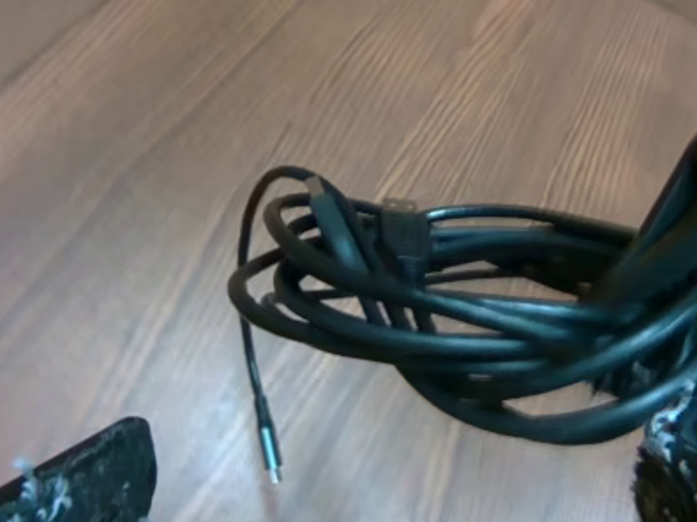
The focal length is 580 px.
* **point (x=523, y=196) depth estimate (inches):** 24.8
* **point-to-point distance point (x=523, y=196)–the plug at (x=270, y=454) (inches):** 14.9
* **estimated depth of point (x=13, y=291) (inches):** 20.5
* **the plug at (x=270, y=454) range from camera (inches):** 19.1
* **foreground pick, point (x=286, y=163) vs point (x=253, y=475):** point (x=253, y=475)
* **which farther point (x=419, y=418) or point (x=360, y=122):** point (x=360, y=122)
